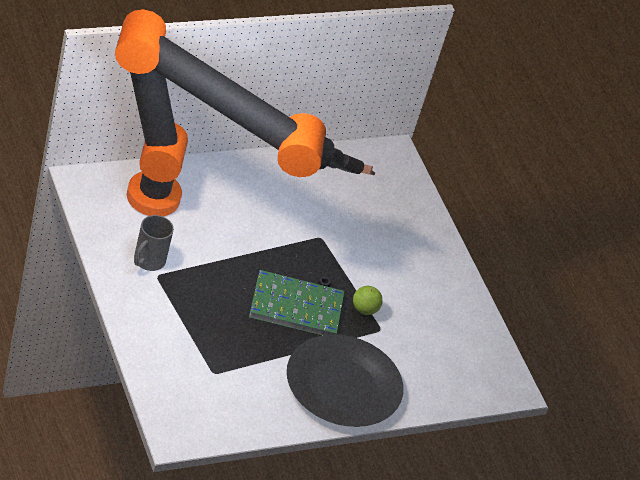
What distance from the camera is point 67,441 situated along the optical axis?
5.700m

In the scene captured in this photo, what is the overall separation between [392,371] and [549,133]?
2.238m

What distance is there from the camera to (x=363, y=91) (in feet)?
17.506

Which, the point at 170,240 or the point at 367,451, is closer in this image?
the point at 170,240

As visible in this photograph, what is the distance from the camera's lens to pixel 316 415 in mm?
4769

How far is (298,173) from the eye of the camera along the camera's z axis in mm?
4844

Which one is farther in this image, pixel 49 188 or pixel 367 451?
pixel 367 451

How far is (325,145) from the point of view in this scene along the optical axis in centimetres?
486.0

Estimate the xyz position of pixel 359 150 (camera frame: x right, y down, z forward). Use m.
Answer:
(0.099, -0.224, 5.433)

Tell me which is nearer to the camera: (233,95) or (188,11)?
(233,95)

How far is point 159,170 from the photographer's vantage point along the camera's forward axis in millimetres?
5022

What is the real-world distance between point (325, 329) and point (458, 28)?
251.4 cm

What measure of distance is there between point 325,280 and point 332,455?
91.9 cm

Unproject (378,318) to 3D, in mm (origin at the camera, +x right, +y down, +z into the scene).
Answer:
(136, 182, 5045)

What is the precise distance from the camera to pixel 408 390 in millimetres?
4909

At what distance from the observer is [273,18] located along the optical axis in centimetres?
506.1

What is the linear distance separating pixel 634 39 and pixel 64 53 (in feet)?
9.912
